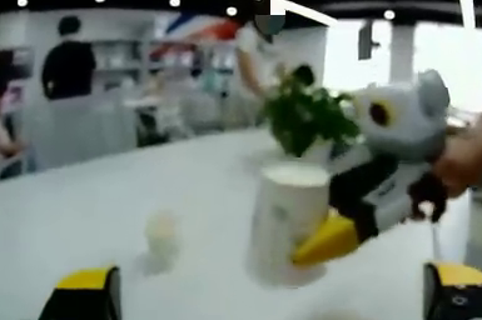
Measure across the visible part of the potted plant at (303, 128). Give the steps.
Real span: about 25.5 cm
Edge pixels: (286, 153), (330, 92)
Span in the image = sqrt((330 - 286)^2 + (153 - 92)^2) = 75 px
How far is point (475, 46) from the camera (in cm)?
370.9
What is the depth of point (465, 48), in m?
3.87
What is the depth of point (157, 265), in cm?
42.4
